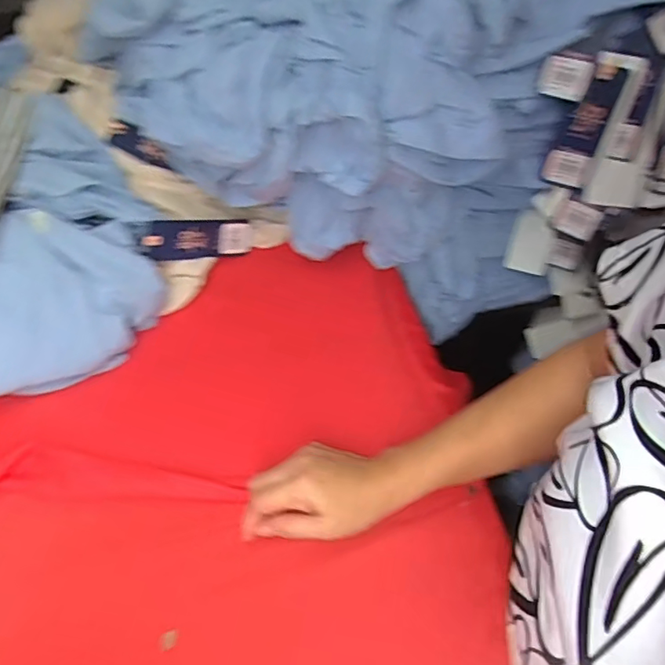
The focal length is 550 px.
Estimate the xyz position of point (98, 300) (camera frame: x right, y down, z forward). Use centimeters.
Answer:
(-22.4, -3.0, 52.7)

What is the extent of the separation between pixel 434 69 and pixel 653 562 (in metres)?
0.40

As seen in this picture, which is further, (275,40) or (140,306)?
(140,306)

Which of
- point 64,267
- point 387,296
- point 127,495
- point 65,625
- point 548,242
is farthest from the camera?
point 548,242

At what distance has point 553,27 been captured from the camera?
464mm

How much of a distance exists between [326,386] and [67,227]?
29.7 cm

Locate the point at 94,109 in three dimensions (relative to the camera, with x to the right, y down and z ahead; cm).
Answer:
(-25.8, -24.2, 59.7)

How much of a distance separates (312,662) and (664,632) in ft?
0.90

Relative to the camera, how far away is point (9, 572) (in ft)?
1.43

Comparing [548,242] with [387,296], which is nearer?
[387,296]

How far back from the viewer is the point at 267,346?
1.818ft

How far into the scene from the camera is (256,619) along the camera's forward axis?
431mm

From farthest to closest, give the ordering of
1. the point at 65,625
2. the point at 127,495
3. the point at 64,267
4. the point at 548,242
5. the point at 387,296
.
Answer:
the point at 548,242 > the point at 387,296 > the point at 64,267 > the point at 127,495 > the point at 65,625

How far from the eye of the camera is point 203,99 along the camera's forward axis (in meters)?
0.49

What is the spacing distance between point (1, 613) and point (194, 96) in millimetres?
451

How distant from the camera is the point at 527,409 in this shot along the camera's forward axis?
0.43m

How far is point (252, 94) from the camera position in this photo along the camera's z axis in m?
0.49

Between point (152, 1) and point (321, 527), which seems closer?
point (321, 527)

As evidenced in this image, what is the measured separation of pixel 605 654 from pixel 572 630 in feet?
0.07

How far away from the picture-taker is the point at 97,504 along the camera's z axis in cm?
46.8

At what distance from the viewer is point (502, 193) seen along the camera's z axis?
0.62 meters

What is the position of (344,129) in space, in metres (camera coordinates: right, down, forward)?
(0.011, -0.180, 0.485)

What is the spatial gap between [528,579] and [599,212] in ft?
1.22
